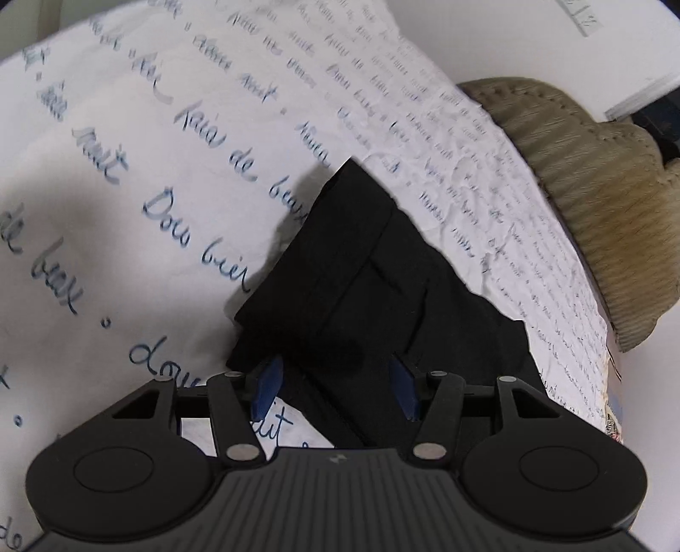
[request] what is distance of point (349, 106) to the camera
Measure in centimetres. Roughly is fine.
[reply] approx. 28 cm
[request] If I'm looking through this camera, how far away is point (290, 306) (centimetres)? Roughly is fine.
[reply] approx. 17 cm
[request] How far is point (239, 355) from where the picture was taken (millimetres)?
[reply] approx. 153 mm
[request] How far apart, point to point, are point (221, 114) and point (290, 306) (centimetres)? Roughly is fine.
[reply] approx. 14 cm
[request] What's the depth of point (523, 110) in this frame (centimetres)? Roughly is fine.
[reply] approx. 77 cm
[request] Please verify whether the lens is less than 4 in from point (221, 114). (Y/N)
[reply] N
